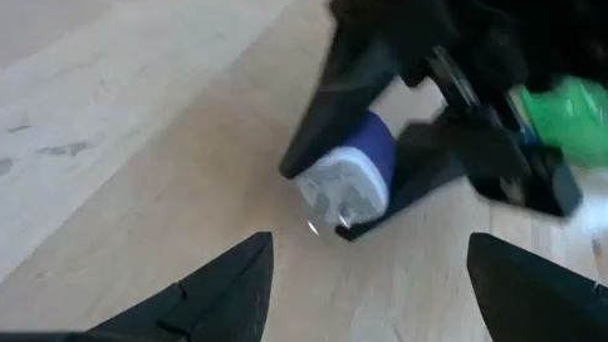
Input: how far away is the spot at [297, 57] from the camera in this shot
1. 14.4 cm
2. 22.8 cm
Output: 2.
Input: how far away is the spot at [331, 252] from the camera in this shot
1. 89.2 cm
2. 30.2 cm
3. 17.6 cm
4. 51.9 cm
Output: 3.
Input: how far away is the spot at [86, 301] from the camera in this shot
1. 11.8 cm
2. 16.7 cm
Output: 1.
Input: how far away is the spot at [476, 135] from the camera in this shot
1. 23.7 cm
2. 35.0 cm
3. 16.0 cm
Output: 3.
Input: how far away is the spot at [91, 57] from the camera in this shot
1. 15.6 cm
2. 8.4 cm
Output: 1.
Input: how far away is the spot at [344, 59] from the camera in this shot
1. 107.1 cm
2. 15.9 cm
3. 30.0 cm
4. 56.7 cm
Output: 2.
